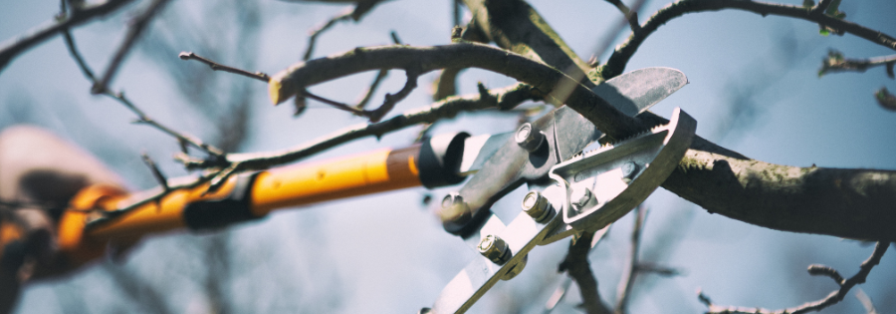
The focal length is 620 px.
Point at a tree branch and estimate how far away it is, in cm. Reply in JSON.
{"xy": [133, 108], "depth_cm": 48.8}
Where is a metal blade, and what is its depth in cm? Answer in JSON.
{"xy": [611, 91], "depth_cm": 35.6}
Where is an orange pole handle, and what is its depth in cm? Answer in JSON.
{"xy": [223, 204], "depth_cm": 54.4}
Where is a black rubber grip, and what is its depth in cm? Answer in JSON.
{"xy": [223, 207], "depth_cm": 54.5}
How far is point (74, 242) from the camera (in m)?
0.62
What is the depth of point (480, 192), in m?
0.41
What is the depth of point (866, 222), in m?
0.30
